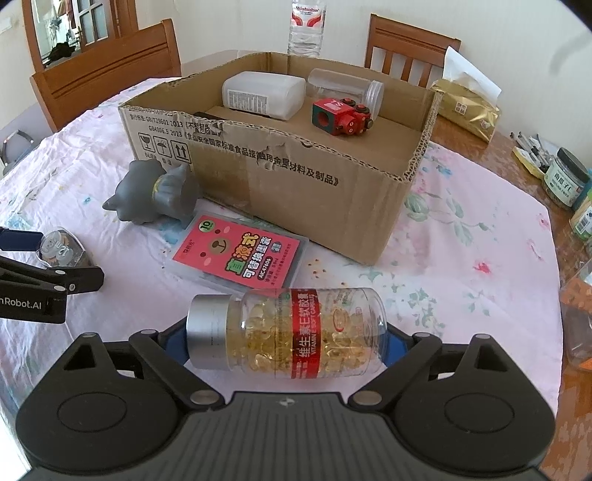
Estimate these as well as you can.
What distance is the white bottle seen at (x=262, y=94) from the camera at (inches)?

10.4 inches

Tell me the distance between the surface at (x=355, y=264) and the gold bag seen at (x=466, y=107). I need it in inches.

14.9 inches

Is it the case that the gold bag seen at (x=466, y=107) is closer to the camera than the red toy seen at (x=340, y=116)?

No

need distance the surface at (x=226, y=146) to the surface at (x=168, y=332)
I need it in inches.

4.7 inches

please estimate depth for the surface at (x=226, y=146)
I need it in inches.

6.5 inches

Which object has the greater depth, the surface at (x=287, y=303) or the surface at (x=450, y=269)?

The surface at (x=450, y=269)

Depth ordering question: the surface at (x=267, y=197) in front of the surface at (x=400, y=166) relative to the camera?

Yes

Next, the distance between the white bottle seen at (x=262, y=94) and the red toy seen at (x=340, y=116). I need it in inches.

3.5 inches

